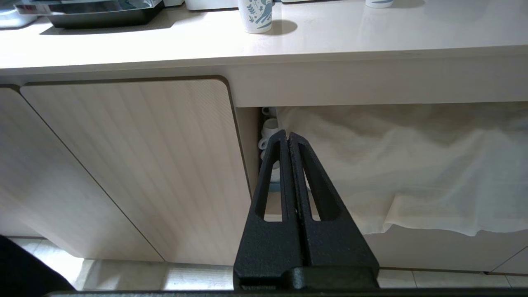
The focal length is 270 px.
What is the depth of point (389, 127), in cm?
70.5
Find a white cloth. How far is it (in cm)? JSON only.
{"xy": [424, 162], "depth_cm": 70.5}
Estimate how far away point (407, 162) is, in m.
0.715
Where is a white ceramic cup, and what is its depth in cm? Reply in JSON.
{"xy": [257, 26], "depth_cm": 48.5}
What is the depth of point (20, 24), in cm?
63.5
